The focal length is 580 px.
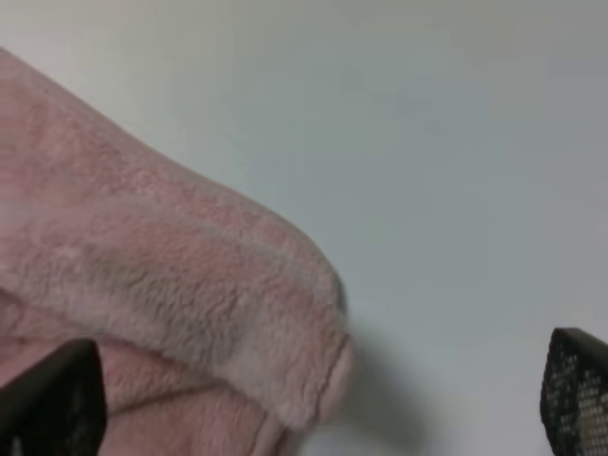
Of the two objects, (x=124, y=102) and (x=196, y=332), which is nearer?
(x=196, y=332)

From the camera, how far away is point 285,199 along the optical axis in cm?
23.8

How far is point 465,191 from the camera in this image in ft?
0.820

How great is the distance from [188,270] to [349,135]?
0.121 meters

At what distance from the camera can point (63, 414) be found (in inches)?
3.69

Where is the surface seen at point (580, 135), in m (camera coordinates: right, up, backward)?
(0.122, 0.042, -0.259)

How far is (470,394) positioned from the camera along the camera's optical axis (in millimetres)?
236

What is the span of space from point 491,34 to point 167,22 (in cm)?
14.3

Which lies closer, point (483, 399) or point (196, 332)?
point (196, 332)

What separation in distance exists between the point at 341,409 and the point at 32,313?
0.391 feet

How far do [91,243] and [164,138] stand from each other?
3.64 inches

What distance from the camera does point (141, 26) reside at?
242mm

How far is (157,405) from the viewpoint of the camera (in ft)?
0.649

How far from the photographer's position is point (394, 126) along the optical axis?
0.250 m

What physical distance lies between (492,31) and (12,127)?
0.205 m

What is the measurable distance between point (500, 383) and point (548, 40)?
0.155 meters

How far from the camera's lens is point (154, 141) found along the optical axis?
236 millimetres

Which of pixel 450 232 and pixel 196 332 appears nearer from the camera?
pixel 196 332

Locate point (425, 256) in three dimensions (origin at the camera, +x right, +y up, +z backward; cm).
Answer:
(5.0, -1.1, -24.3)

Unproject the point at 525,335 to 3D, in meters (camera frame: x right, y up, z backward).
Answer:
(0.091, -0.044, -0.243)

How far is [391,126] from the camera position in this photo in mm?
250
